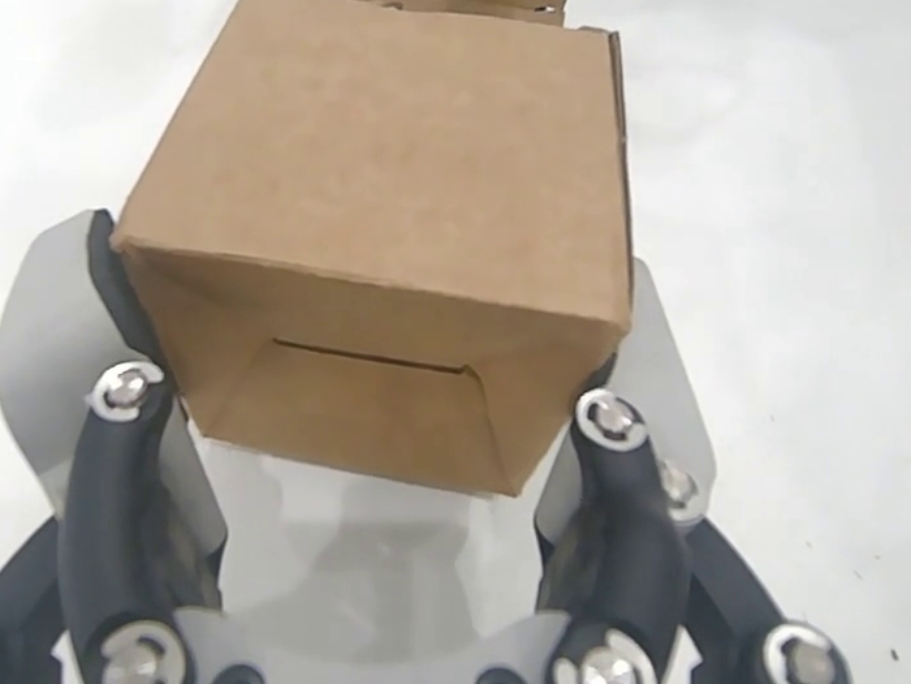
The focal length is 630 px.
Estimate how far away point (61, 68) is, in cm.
23.7
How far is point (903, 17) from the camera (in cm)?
28.5
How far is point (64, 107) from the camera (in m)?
0.23
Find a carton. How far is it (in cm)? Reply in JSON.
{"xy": [385, 173], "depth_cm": 10.3}
